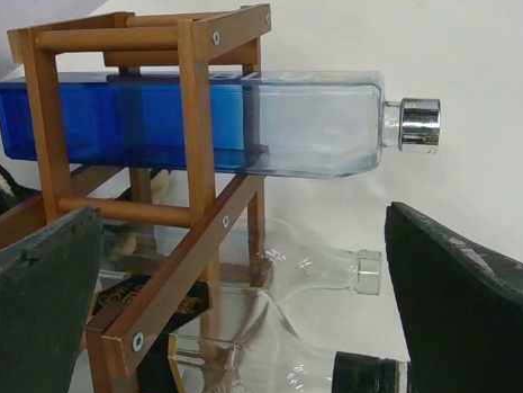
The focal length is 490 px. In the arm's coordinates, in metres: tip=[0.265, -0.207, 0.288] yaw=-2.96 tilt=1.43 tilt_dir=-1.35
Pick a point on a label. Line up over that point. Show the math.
Label: pixel (162, 392)
Spot straight below the gripper: (337, 353)
Error right in the picture: about -0.073 m
Error up in the picture: about -0.037 m
Picture right, in the arm's axes = (cos(yaw), sin(yaw)) = (cos(-2.96), sin(-2.96)) = (-0.984, -0.181)
Picture up, in the arm's axes = (-sin(yaw), cos(yaw)) = (0.181, -0.984)
Move = error right * picture right + error up * picture up = -0.073 * (-0.984, -0.181) + (-0.037) * (0.181, -0.984) = (0.065, 0.050) m
New position = tip + move = (0.265, -0.207) + (0.065, 0.050) = (0.330, -0.157) m
Distance to move = sqrt(0.065^2 + 0.050^2) = 0.082 m
Lined up before the move (within 0.02 m)? 0.082 >= 0.02, so no
